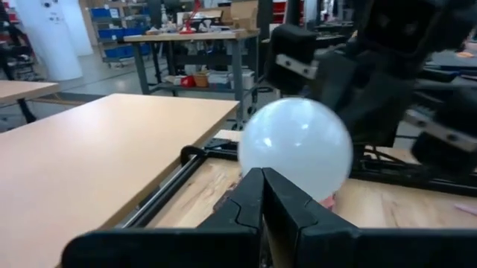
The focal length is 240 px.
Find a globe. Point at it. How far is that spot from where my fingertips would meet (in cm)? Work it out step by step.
Where the fingertips would meet: pixel (263, 178), depth ≈ 11.0 cm
Globe: pixel (297, 145), depth ≈ 11.2 cm
Ahead = object depth - fingertip depth = 11.2 - 11.0 = 0.2 cm
Right of the fingertips ≈ 1.6 cm
Down from the fingertips ≈ -1.5 cm
Straight-line distance = √(ahead² + right² + down²) = √(0.2² + 1.6² + (-1.5)²) = 2.2 cm
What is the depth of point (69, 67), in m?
4.587
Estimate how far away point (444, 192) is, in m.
0.496
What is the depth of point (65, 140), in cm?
80.0
